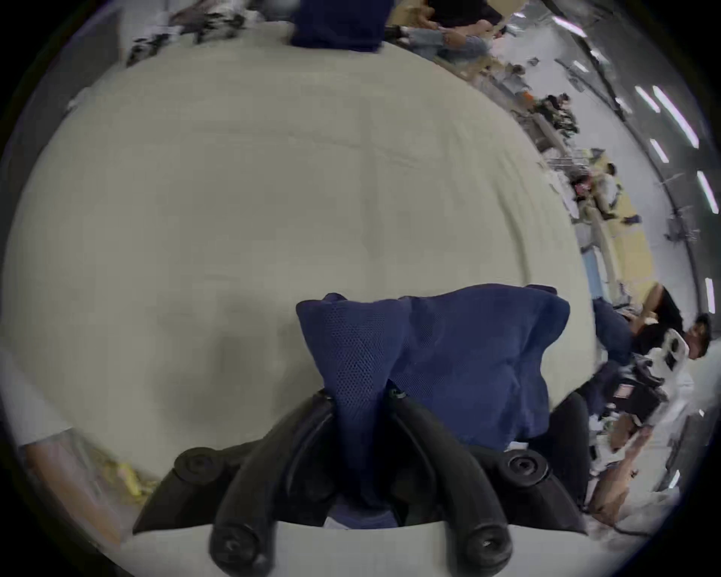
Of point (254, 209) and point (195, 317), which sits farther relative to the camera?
point (254, 209)

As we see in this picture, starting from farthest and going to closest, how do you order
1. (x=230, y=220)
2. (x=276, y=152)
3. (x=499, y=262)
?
(x=499, y=262) > (x=276, y=152) > (x=230, y=220)

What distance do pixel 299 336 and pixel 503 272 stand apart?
0.290 meters

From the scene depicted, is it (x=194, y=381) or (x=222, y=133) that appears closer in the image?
(x=194, y=381)

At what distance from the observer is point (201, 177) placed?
168mm

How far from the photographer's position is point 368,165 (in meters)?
0.233

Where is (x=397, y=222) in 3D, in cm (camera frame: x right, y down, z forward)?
(4.1, -7.5, 22.7)

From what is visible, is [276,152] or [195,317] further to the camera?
[276,152]

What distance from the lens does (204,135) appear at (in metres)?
0.174

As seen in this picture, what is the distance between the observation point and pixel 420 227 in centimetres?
23.6

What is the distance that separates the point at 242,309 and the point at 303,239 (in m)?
0.085

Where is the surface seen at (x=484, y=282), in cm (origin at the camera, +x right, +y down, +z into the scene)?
(16.4, -0.9, 25.2)

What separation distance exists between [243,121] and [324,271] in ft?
0.783

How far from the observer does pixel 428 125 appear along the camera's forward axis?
0.994ft

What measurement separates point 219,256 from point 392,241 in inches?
6.76

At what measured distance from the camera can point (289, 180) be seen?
0.198m

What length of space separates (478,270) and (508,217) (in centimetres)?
16.7

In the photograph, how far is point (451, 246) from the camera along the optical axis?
24.6cm

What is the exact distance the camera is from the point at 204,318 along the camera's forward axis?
0.499ft

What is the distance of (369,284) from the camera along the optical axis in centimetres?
20.2

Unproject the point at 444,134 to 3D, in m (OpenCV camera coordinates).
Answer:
(0.158, -0.291, 0.312)

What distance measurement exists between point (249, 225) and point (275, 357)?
0.404ft

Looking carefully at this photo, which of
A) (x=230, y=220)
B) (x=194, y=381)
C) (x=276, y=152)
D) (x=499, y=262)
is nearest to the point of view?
(x=194, y=381)
